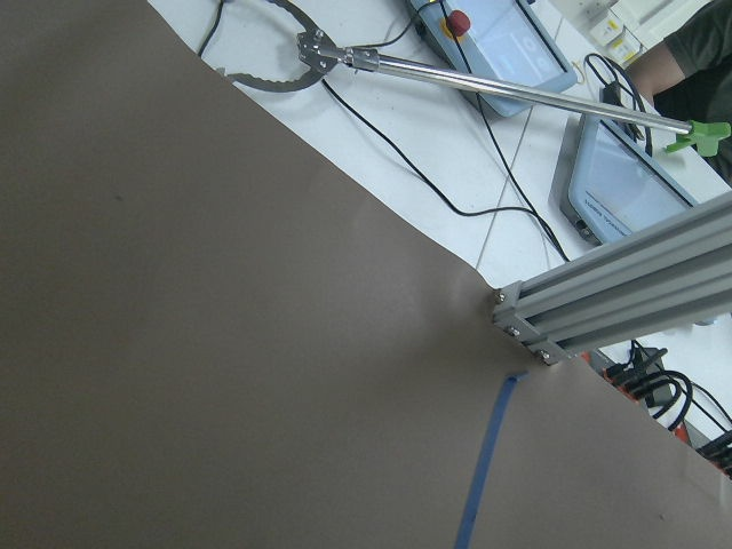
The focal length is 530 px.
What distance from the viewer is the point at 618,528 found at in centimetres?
39.6

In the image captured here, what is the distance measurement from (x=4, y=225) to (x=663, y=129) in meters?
0.833

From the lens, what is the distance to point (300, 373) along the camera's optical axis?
0.307 metres

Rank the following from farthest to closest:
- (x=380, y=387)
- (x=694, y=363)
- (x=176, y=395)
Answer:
(x=694, y=363) → (x=380, y=387) → (x=176, y=395)

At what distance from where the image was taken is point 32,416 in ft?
0.768

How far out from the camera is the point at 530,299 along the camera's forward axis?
37.1cm

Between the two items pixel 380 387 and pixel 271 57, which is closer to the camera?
pixel 380 387

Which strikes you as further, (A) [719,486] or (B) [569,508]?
(A) [719,486]

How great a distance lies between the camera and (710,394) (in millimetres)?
720

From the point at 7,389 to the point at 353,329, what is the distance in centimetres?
18.3

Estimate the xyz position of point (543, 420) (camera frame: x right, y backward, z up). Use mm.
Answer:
(131, -395, -106)

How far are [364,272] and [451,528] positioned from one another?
0.551ft

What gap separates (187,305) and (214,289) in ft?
0.059

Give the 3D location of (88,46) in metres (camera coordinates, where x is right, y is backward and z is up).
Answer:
(-0.163, -0.310, 0.135)

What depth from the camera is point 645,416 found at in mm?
460

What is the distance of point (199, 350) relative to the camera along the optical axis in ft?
0.926

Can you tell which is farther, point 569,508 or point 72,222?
point 569,508

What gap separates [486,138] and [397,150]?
15.2 centimetres

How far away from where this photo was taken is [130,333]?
268 mm

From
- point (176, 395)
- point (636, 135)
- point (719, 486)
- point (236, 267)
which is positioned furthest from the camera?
point (636, 135)

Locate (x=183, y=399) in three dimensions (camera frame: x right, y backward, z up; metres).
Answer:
(-0.093, -0.269, -0.062)

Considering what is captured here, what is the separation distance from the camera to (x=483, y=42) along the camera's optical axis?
2.233 feet

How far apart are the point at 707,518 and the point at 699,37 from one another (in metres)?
0.968
